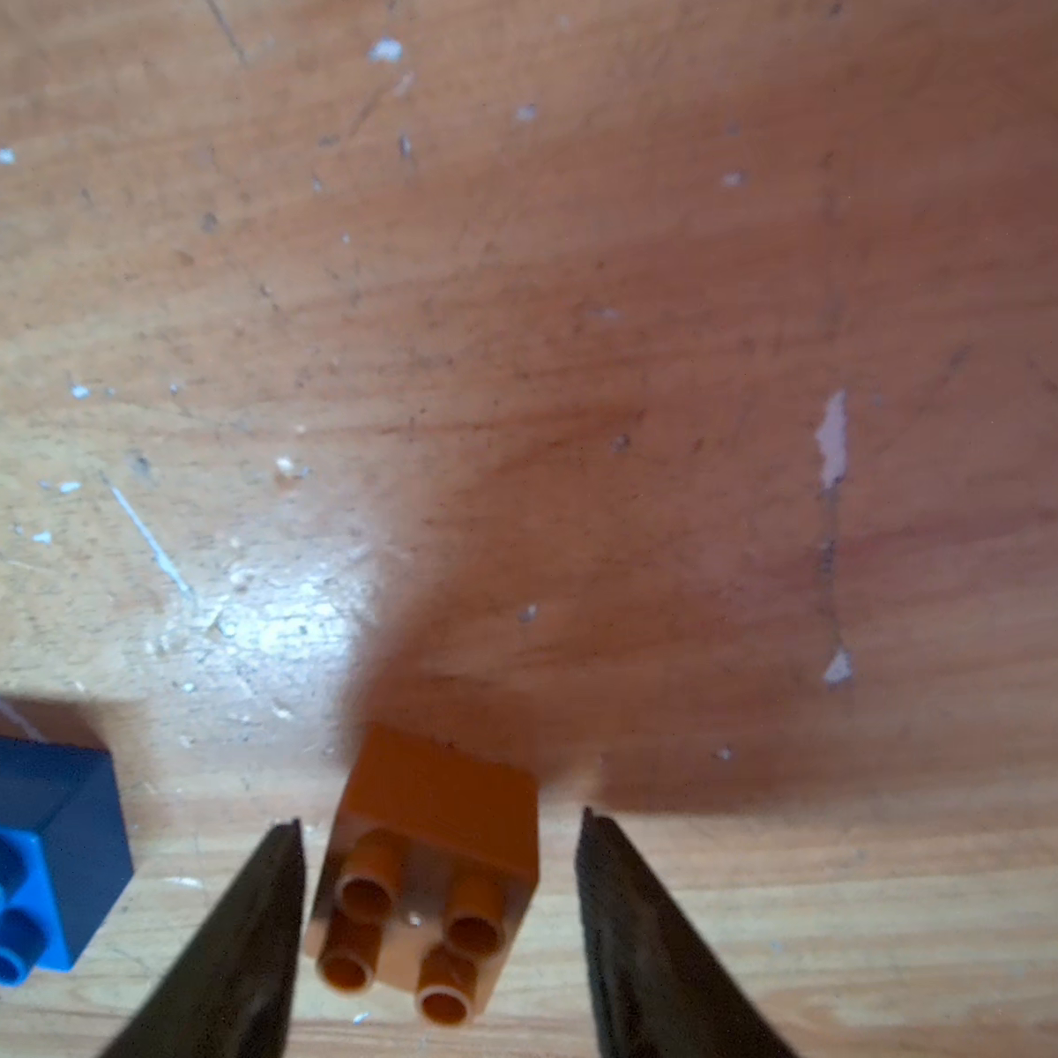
The width of the brown brick seen at (428, 881) is 3.1 cm.
The brown brick seen at (428, 881) is at a depth of 8.8 cm.
